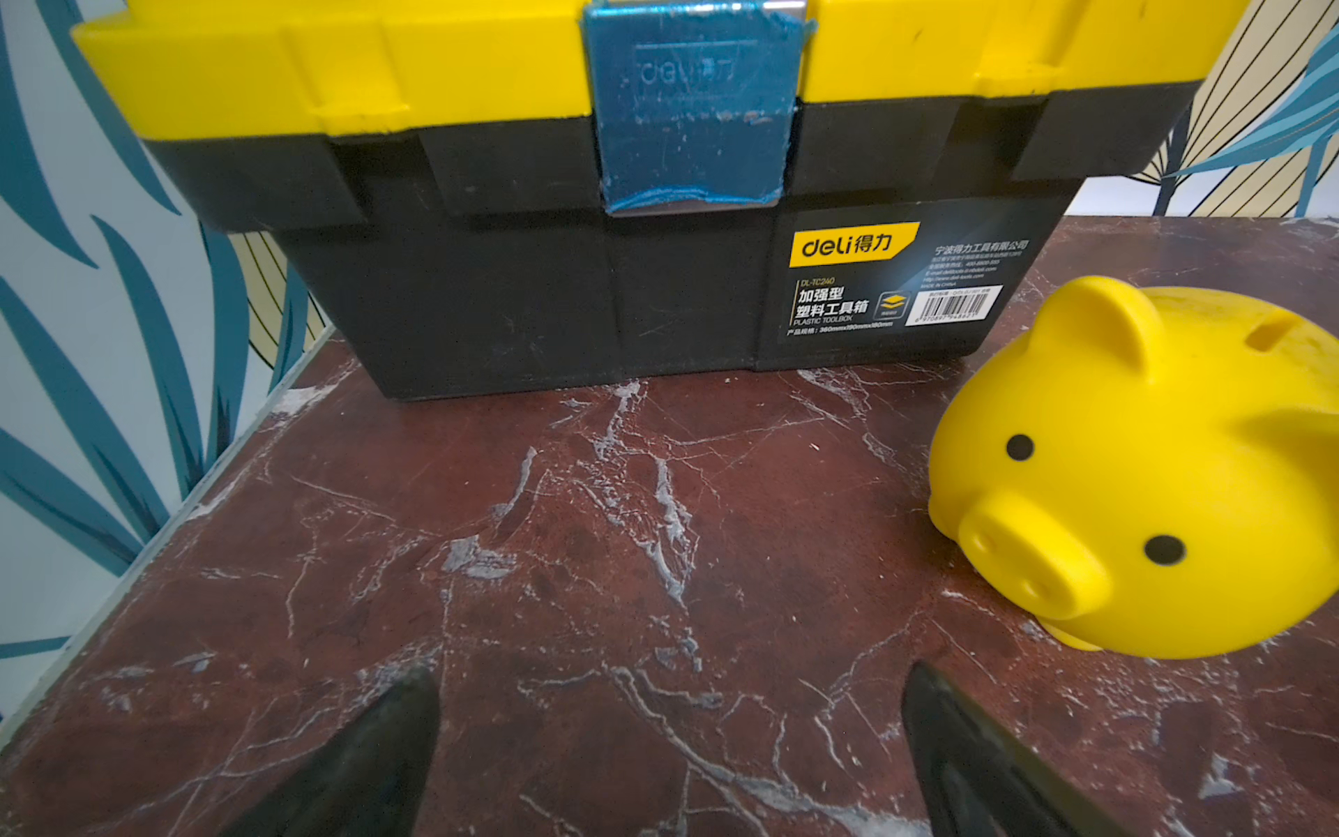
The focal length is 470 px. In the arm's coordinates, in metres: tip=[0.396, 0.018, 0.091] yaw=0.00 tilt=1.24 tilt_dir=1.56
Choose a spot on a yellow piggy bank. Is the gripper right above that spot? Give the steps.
Yellow piggy bank: at (1137, 446)
Going straight down, the gripper lands at: (665, 763)
Gap right in the image: about 0.117 m
Gap up in the image: about 0.046 m
Image right, in the arm's axes = (cos(yaw), sin(yaw)) = (cos(0.00), sin(0.00)) = (1.000, 0.000)
Image up, in the arm's axes = (-sin(yaw), cos(yaw)) = (0.000, 1.000)
Move = gap right * image right + gap up * image up = 0.117 * (1.000, 0.000) + 0.046 * (0.000, 1.000) = (0.117, 0.046) m
Goal = tip + move = (0.396, 0.018) + (0.117, 0.046) = (0.513, 0.064) m
Distance to move = sqrt(0.117^2 + 0.046^2) = 0.126 m
Lined up (within 0.02 m)? 0.126 >= 0.02, so no
